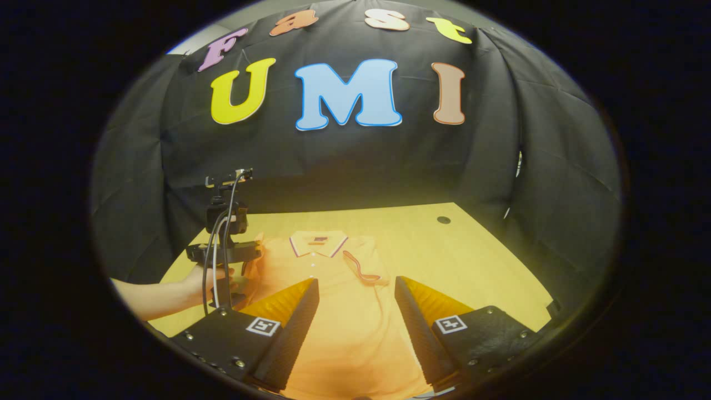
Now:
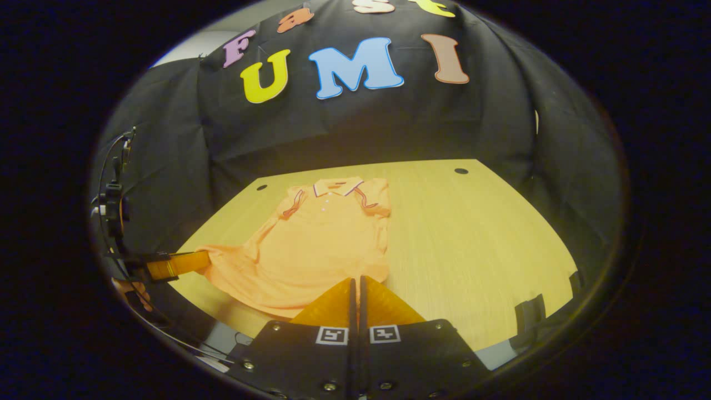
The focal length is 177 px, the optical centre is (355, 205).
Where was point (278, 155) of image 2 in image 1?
[242, 192]
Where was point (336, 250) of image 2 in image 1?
[344, 330]
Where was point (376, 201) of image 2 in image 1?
[373, 269]
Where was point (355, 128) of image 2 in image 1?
[335, 169]
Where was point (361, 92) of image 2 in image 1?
[350, 127]
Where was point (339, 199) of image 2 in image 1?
[326, 262]
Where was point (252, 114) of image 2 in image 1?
[217, 137]
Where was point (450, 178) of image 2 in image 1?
[434, 229]
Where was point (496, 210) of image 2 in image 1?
[483, 264]
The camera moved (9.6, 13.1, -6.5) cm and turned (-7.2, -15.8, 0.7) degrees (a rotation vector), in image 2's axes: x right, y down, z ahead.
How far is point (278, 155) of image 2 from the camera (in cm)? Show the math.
In image 1: (242, 192)
Lens distortion: too large to triangulate
Estimated depth ~ 76.5 cm
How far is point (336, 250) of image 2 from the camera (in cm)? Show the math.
In image 1: (344, 330)
Lens distortion: too large to triangulate
Estimated depth ~ 34.6 cm
